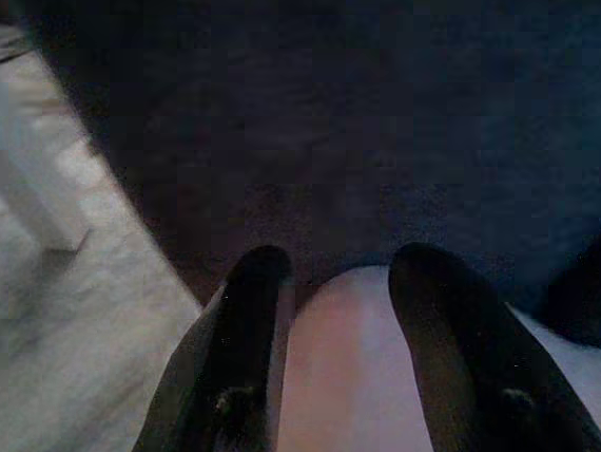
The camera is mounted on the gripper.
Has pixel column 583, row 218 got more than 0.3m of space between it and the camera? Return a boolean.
False
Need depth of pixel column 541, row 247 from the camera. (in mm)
190mm.
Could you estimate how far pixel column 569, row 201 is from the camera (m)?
0.167m.
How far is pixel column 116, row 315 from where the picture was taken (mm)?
552mm.
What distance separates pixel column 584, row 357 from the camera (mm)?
190mm.
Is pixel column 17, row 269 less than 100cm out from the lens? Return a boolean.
True
